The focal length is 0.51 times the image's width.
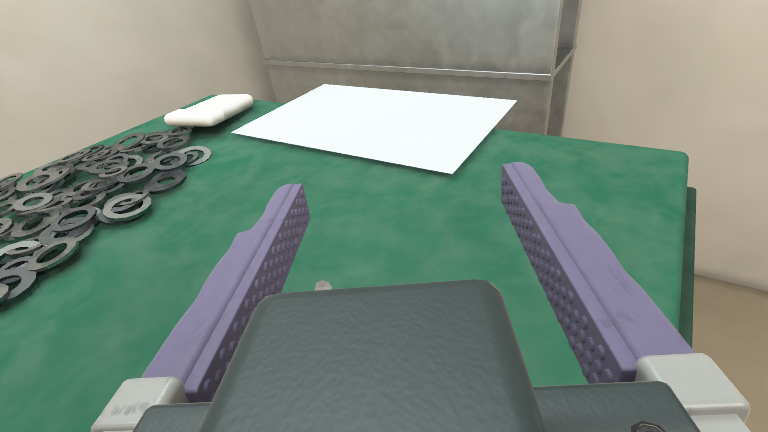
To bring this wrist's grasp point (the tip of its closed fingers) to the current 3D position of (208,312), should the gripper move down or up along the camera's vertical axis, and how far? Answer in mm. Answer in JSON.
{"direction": "down", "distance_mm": 34}

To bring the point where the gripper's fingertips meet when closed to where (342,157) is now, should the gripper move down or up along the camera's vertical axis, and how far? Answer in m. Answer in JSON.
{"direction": "up", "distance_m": 0.078}

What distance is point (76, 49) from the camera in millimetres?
1055

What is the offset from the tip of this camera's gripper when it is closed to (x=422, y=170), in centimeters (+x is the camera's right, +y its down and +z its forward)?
(4.5, -5.1, 37.8)

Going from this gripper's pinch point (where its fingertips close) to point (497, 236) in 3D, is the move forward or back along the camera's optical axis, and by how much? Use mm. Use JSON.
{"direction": "forward", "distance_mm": 247}

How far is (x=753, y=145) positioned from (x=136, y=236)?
1.39 meters

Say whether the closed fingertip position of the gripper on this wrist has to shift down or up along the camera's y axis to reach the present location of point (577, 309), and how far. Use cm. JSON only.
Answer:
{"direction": "down", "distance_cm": 3.1}

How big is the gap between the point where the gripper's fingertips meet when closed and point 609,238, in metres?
0.31

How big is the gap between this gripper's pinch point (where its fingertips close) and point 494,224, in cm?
28.7

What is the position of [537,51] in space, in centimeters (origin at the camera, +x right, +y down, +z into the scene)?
(33.2, -35.6, 87.5)

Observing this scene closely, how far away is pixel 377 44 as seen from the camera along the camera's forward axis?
107.2 centimetres

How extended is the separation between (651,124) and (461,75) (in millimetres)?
590

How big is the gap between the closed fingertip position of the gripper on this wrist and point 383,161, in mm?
418

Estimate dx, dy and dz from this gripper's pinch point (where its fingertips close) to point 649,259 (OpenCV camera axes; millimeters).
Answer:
(232, 49, 197)

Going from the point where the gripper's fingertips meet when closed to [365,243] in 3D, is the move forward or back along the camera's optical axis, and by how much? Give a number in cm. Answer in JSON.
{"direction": "forward", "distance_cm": 26.3}

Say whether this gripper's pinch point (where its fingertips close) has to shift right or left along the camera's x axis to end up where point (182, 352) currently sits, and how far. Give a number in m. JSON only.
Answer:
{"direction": "left", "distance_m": 0.052}

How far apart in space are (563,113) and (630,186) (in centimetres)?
75.0

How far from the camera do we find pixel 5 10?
3.040 feet

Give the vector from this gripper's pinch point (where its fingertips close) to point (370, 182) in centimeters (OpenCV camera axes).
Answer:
(-2.5, -3.4, 36.7)

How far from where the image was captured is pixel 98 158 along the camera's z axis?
667mm
